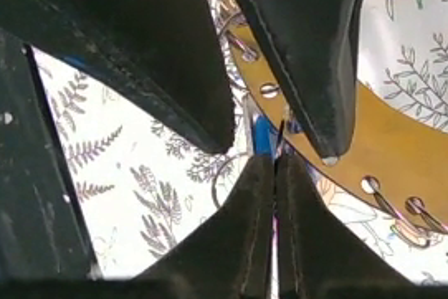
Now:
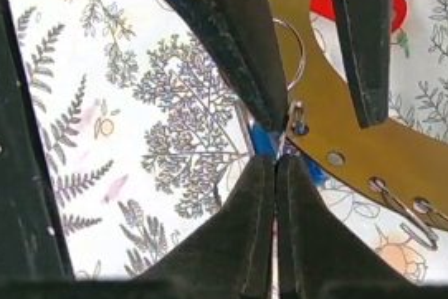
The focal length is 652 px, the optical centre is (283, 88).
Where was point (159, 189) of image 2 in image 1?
[170, 153]
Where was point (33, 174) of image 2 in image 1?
[45, 142]
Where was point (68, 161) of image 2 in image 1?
[78, 128]
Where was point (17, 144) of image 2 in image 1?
[27, 112]
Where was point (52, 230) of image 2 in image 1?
[67, 197]
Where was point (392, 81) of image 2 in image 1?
[405, 34]
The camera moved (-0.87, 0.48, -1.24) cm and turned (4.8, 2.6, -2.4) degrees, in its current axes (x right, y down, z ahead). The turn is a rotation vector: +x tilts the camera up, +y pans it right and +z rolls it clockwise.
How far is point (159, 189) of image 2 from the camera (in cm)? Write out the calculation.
Same point in image 1: (170, 153)
Lens distortion: small
Without the rotation = (170, 153) rotated by (-4.8, -2.6, 2.4) degrees = (134, 204)
Shift in x = 134 - 159 = -25 px
Pixels from centre = 134 - 283 = -149 px
Depth = (focal length * move right - pixels from centre * move ahead) / shift = (652 * (-0.87) - (-149) * (-1.24)) / (-25) = (-567.24 - 184.76) / (-25) = -752 / (-25) = 30.1 cm
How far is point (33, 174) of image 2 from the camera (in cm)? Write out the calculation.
Same point in image 1: (45, 142)
Lens distortion: small
Without the rotation = (45, 142) rotated by (-4.8, -2.6, 2.4) degrees = (5, 188)
Shift in x = 5 - 33 = -28 px
Pixels from centre = 5 - 283 = -278 px
Depth = (focal length * move right - pixels from centre * move ahead) / shift = (652 * (-0.87) - (-278) * (-1.24)) / (-28) = (-567.24 - 344.72) / (-28) = -911.96 / (-28) = 32.6 cm
